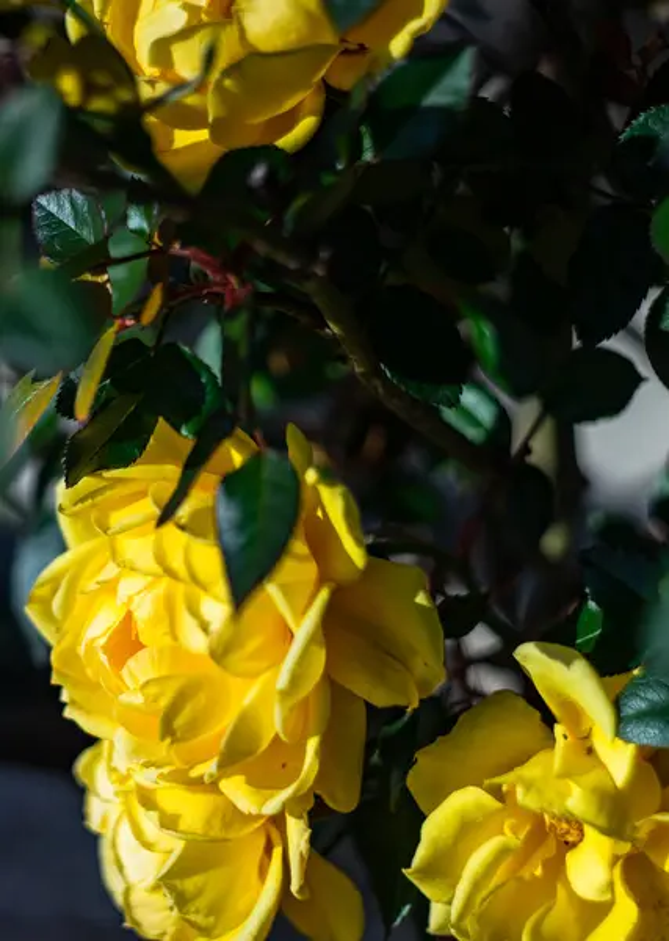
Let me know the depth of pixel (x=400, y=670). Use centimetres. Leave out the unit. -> 41.4
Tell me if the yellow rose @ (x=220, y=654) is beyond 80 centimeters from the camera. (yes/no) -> No.
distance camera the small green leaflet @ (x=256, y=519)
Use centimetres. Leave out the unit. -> 37.5
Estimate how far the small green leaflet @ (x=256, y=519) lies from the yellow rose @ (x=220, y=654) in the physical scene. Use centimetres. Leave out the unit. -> 4.1
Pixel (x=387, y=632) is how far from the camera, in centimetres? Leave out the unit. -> 41.7
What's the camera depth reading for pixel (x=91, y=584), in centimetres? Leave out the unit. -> 44.4
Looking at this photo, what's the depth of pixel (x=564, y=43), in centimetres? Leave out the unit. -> 51.1
